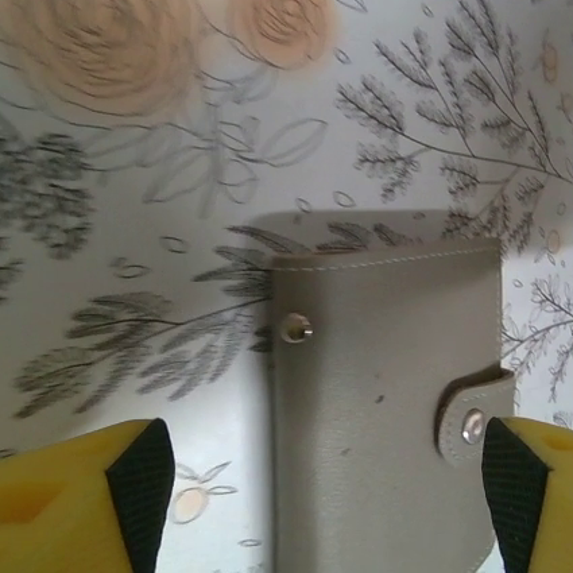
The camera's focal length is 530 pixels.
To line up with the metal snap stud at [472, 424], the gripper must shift right.
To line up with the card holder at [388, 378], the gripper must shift right.
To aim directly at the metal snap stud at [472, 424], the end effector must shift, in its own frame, down.
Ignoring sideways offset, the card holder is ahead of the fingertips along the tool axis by 3.4 centimetres.
